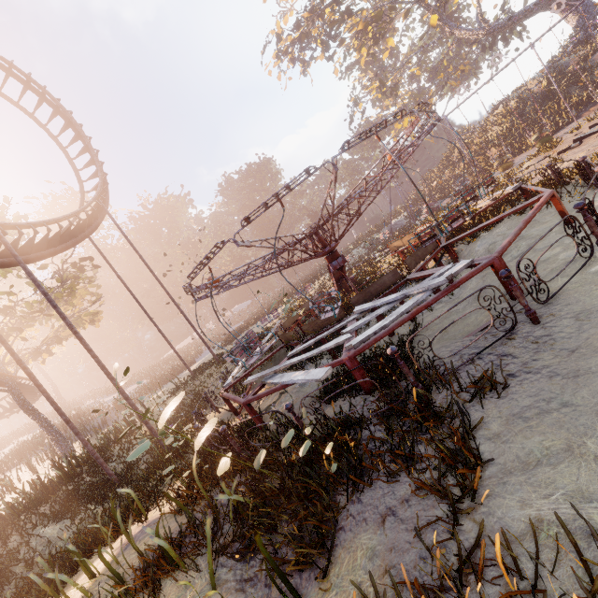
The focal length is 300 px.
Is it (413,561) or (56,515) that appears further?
(56,515)

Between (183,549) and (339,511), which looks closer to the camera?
(339,511)

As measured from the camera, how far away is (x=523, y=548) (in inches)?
87.7

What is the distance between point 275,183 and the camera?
222 ft

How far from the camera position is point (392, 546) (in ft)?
9.44

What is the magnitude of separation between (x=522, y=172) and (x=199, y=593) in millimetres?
22086

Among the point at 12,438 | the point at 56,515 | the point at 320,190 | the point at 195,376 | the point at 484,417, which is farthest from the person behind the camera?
the point at 320,190

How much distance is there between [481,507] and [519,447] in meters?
0.75

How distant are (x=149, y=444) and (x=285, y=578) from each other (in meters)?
2.35

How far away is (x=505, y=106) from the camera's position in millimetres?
30094

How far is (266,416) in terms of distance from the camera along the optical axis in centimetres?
802

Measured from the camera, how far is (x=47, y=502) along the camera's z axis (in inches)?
406

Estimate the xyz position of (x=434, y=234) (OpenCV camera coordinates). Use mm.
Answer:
(2959, -1393, 6508)

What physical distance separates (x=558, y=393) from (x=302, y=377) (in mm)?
3799

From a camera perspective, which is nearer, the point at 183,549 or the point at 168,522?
the point at 183,549

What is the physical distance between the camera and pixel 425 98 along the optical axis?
4888 centimetres

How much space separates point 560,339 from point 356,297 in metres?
4.52

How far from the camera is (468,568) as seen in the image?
233 centimetres

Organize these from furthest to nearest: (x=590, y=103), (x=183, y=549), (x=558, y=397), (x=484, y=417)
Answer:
(x=590, y=103) → (x=183, y=549) → (x=484, y=417) → (x=558, y=397)

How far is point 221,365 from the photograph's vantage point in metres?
17.3

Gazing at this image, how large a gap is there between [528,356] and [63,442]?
26.6m

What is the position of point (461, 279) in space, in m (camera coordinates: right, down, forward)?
(2.91, -0.34, 5.37)

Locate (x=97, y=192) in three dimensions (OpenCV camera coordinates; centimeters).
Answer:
(-1156, -609, 1717)
